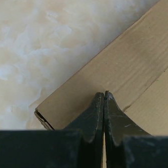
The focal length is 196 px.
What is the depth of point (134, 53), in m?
0.16
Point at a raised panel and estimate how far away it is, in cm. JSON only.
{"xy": [140, 57], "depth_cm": 16.3}
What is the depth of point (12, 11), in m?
0.24
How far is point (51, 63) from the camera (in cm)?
24.1
